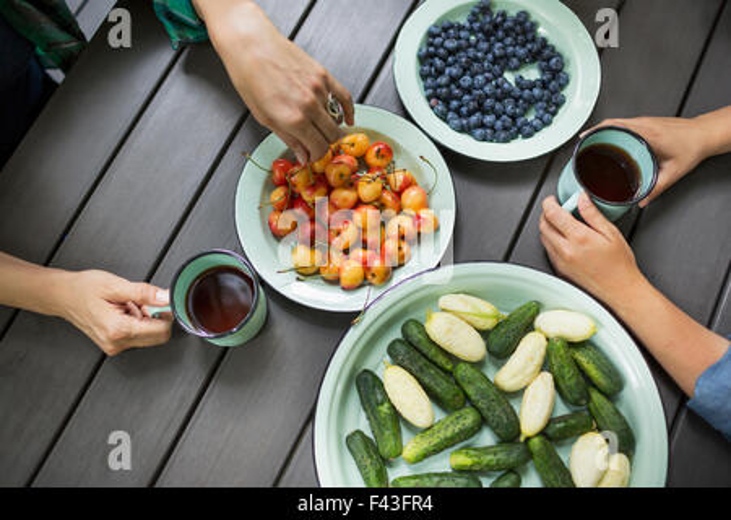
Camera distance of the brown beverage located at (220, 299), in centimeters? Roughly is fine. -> 63cm
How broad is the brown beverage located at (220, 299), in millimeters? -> 71mm
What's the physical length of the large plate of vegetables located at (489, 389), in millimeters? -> 326mm
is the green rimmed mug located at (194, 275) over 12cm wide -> no
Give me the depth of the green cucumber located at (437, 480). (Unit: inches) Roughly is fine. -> 23in
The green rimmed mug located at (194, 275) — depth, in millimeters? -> 618mm
